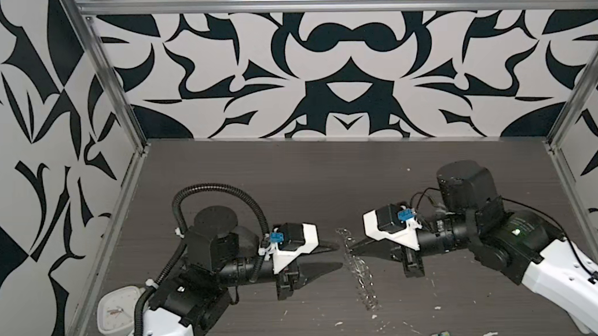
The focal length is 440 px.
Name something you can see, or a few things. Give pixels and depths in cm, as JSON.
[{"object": "aluminium frame crossbar", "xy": [83, 2], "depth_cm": 92.8}]
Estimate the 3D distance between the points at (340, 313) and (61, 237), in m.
0.61
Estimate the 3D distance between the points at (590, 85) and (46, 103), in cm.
124.6
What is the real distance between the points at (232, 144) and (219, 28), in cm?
32.9
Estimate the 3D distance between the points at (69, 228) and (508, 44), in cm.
108.8
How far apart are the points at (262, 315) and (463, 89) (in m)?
0.76
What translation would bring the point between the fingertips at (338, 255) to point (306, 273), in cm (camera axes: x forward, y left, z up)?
-5.4, 4.7, -1.7
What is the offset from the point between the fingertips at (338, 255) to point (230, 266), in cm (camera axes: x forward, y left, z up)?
-6.4, 15.4, -0.5
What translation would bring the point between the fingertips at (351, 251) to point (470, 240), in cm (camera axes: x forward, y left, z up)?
-10.5, -14.8, 3.0
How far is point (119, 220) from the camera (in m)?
1.10
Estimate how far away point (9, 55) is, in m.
0.77
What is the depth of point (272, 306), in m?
0.93
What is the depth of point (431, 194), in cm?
61.6
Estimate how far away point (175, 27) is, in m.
1.01
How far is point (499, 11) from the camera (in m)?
0.99
